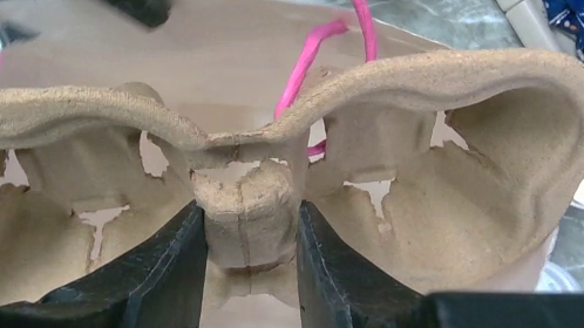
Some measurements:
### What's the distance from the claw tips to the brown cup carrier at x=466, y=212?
71 millimetres

